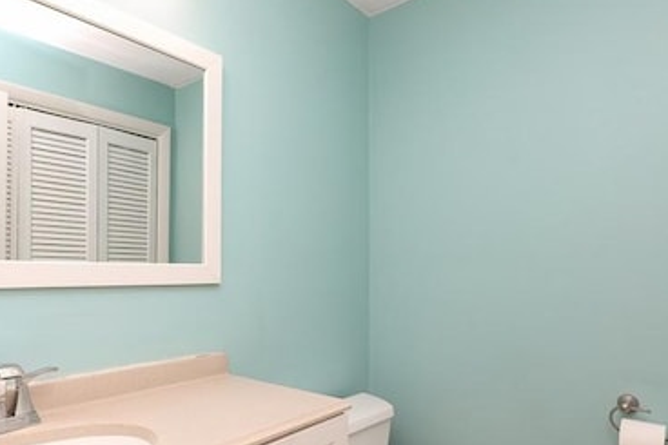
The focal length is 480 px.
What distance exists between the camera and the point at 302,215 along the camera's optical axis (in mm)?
1736

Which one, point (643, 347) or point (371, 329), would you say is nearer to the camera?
point (643, 347)

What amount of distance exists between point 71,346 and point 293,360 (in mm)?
759

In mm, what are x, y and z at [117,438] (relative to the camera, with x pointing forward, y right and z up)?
(958, -464, -462)

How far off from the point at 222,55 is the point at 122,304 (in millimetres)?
798

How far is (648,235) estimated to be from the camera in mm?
1431

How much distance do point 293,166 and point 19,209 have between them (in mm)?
875

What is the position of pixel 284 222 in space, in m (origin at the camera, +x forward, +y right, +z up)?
(1.66, -0.17, -0.01)

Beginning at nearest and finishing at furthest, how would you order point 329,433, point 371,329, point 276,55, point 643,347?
point 329,433, point 643,347, point 276,55, point 371,329

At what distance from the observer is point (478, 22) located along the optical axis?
72.7 inches

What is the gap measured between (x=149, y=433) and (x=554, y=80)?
1.59 metres

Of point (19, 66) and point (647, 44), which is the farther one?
point (647, 44)

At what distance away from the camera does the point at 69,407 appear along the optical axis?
104 centimetres

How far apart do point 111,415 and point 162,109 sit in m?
0.82

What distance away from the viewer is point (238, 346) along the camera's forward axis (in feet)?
4.77

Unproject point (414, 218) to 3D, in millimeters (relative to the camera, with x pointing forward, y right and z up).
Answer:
(1936, 321, 3)

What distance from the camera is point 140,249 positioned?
1.25m

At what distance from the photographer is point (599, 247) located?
1507 mm

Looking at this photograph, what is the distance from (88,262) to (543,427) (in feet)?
4.85

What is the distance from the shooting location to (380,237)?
203cm

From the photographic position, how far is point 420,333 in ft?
6.12

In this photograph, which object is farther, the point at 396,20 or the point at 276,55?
the point at 396,20

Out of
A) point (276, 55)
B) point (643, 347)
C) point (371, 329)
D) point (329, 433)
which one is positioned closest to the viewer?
point (329, 433)
